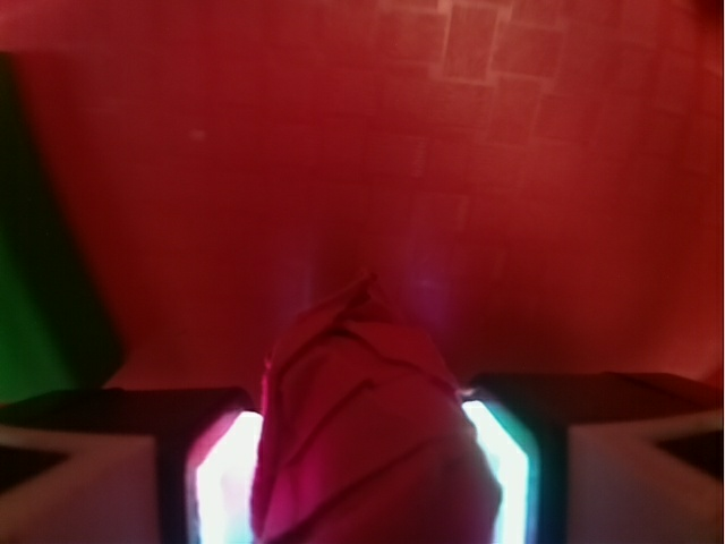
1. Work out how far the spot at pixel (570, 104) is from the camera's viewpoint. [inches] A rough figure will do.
3 inches
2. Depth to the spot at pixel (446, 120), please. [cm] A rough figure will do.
8 centimeters
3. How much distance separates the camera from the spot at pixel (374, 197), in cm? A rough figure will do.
8 centimeters
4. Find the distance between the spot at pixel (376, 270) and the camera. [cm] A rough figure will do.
9 centimeters
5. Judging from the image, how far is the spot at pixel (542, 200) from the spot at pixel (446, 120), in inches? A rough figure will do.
1 inch
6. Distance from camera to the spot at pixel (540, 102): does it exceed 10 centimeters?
no
